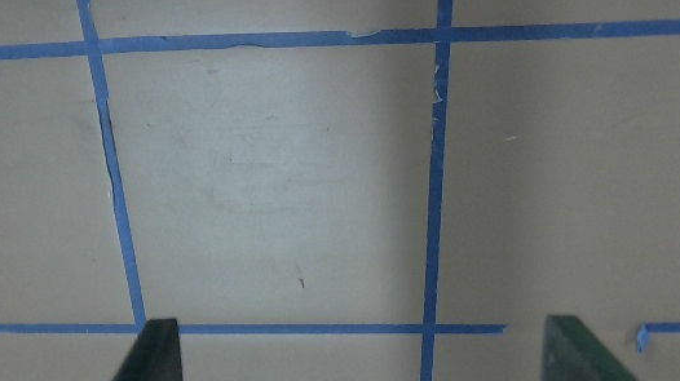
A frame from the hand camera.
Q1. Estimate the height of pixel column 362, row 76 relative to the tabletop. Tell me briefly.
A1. Its height is 0.0 centimeters.

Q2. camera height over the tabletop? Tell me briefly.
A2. The camera is at 41.2 centimeters.

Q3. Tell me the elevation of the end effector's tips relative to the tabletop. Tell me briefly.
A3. The drop is 28.0 centimeters.

